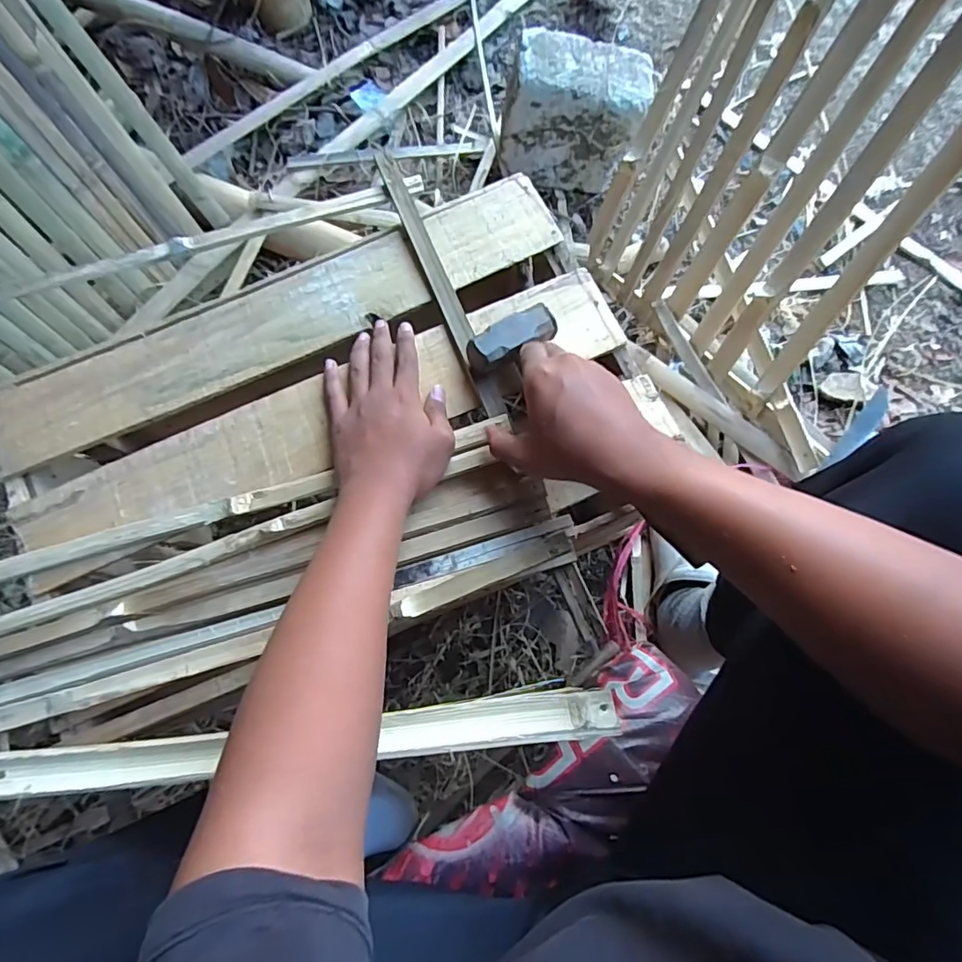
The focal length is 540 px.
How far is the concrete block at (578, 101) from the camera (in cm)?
83.6
